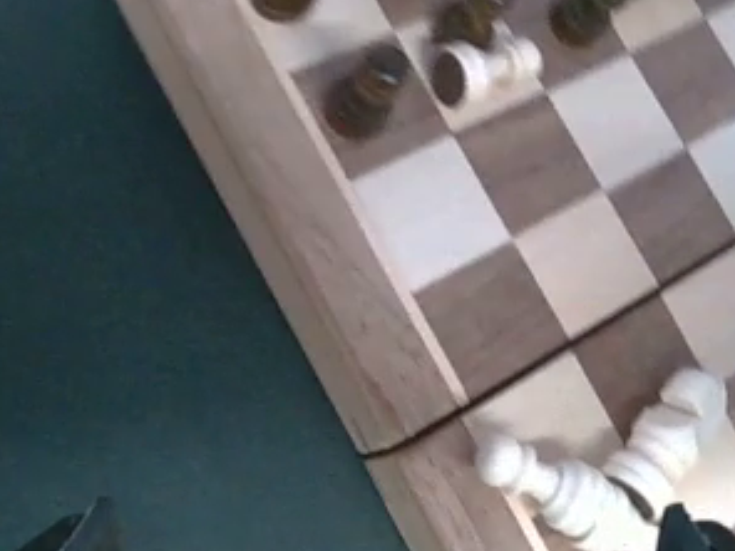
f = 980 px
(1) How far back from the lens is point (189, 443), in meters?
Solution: 0.229 meters
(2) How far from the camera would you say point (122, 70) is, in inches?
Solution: 9.6 inches
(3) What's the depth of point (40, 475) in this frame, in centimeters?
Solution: 21.8 centimeters
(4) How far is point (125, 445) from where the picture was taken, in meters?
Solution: 0.225 meters
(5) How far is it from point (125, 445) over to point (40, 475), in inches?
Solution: 0.7 inches
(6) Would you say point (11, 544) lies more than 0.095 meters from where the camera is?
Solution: Yes
